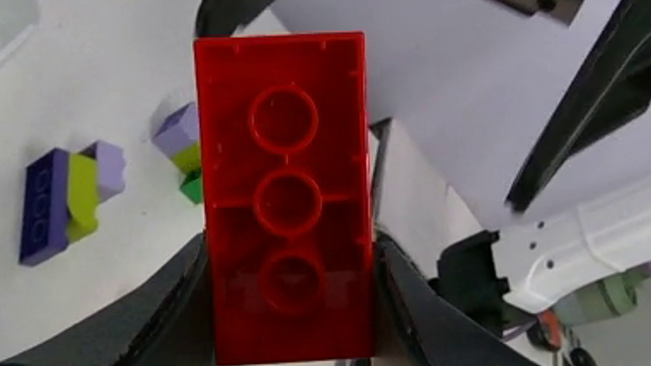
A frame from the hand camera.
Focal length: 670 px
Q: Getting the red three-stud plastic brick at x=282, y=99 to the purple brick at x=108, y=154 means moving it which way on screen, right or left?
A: left
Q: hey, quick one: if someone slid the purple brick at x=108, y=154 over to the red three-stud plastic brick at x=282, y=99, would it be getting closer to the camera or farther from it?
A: closer
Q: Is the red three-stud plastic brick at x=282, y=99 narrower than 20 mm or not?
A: no
